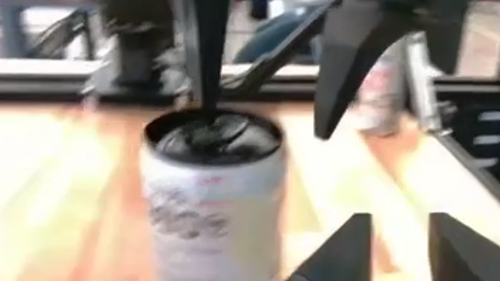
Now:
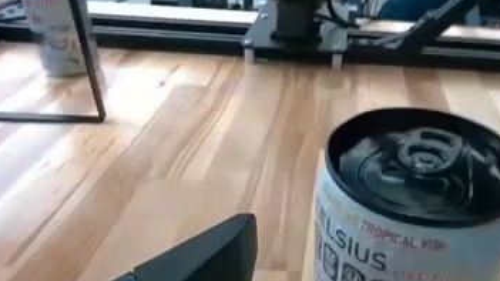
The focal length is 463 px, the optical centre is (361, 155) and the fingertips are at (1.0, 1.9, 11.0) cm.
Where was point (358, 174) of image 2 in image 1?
[170, 148]
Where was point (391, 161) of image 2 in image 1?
[193, 137]
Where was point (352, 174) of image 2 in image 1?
[166, 149]
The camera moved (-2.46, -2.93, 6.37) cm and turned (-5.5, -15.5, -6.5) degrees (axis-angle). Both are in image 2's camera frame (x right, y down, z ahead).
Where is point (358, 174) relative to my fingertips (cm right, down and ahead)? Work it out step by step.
Match in image 1: (170, 148)
Lens distortion: small
With the camera's turn undone = (170, 148) rotated by (5.5, 15.5, 6.5) degrees = (308, 92)
Parallax in y = 92 − 174 = -82 px
Pixels from centre = 92 − 155 = -63 px
Depth = (focal length × move down − pixels from centre × move ahead) / parallax = (463 × (-2.93) − (-63) × 6.37) / (-82) = (-1356.59 − (-401.31)) / (-82) = -955.28 / (-82) = 11.6 cm
Right of the camera = (x − centre x) × depth / focal length = (358 − 361) × 11.6 / 463 = -0.1 cm
Down from the camera = (y − centre y) × depth / focal length = (174 − 155) × 11.6 / 463 = 0.5 cm
Offset = (right, down, depth) − fingertips = (-0.1, 0.5, 11.6) − (1.0, 1.9, 11.0) = (-1.1, -1.4, 0.6) cm
Between the fingers? maybe
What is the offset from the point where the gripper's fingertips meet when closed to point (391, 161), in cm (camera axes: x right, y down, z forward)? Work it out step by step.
Match in image 1: (193, 137)
Lens distortion: small
With the camera's turn undone = (193, 137) rotated by (5.5, 15.5, 6.5) degrees = (329, 83)
Parallax in y = 83 − 161 = -78 px
Pixels from centre = 83 − 155 = -72 px
Depth = (focal length × move down − pixels from centre × move ahead) / parallax = (463 × (-2.93) − (-72) × 6.37) / (-78) = (-1356.59 − (-458.64)) / (-78) = -897.95 / (-78) = 11.5 cm
Right of the camera = (x − centre x) × depth / focal length = (391 − 361) × 11.5 / 463 = 0.7 cm
Down from the camera = (y − centre y) × depth / focal length = (161 − 155) × 11.5 / 463 = 0.1 cm
Offset = (right, down, depth) − fingertips = (0.7, 0.1, 11.5) − (1.0, 1.9, 11.0) = (-0.3, -1.8, 0.5) cm
Between the fingers? maybe
